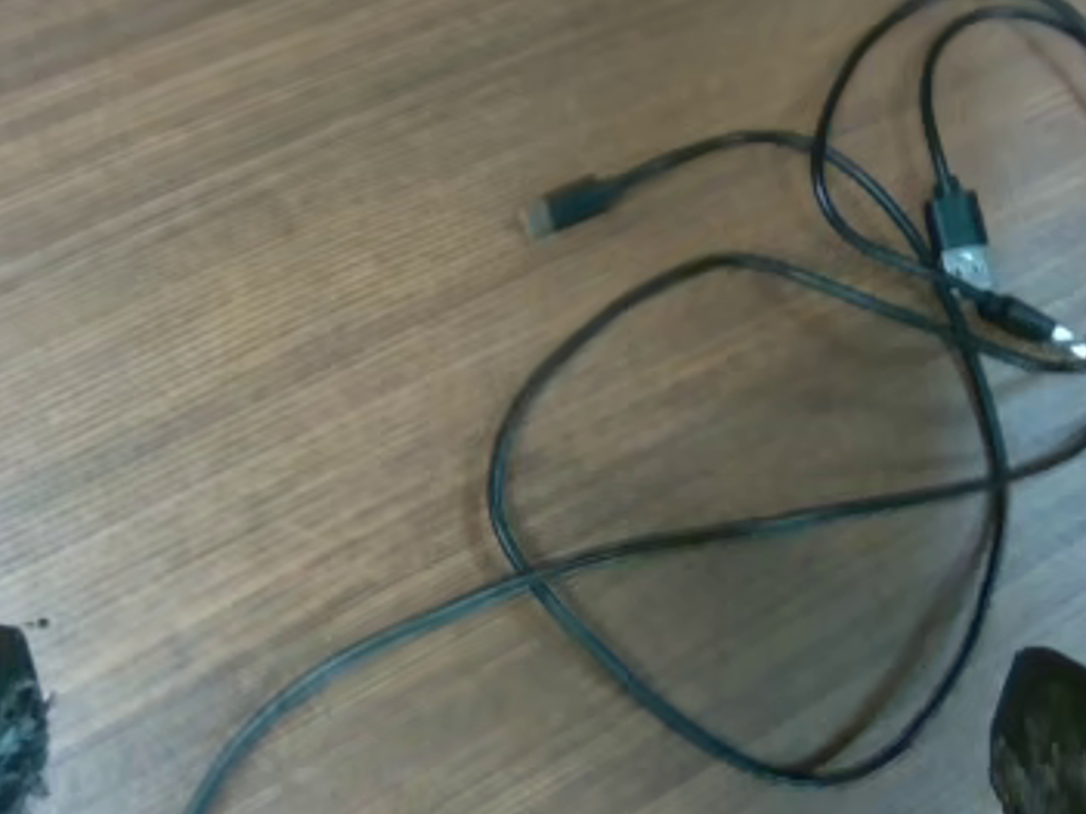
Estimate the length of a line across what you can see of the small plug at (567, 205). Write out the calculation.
Physical size ≈ 2.8 cm
Endpoints: (523, 225), (617, 184)
Size in pixels = √((617 − 523)² + (225 − 184)²) = 103 px
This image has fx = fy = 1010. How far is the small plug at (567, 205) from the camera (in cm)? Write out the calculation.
Depth = focal length × physical size ÷ size in pixels = 1010 × 2.8 ÷ 103 = 27.5 cm
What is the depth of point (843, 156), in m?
0.295
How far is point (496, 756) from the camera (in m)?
0.241
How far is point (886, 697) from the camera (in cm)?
26.2
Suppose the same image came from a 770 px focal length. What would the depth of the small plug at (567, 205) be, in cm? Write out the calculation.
Depth = focal length × physical size ÷ size in pixels = 770 × 2.8 ÷ 103 = 20.9 cm
